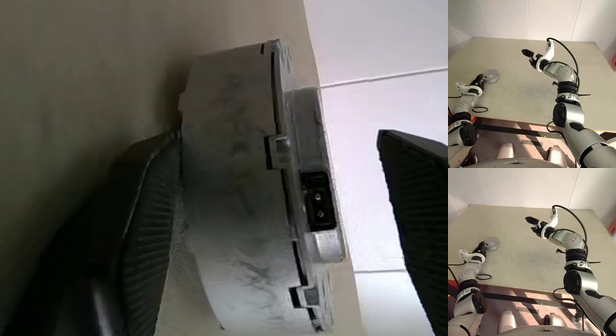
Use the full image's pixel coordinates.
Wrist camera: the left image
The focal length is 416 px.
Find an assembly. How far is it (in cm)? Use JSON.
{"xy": [250, 212], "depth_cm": 10.0}
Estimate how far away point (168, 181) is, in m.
0.087
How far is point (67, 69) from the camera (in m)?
0.081
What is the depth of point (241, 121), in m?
0.105
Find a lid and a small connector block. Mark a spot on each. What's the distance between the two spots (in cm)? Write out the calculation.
Lid: pixel (222, 200), depth ≈ 10.2 cm
Small connector block: pixel (317, 207), depth ≈ 10.6 cm
Difference in the image plane ≈ 2.4 cm
Depth difference = 10.6 − 10.2 = 0.4 cm
Straight-line distance = √(difference in the image plane² + depth difference²) = √(2.4² + 0.4²) = 2.4 cm
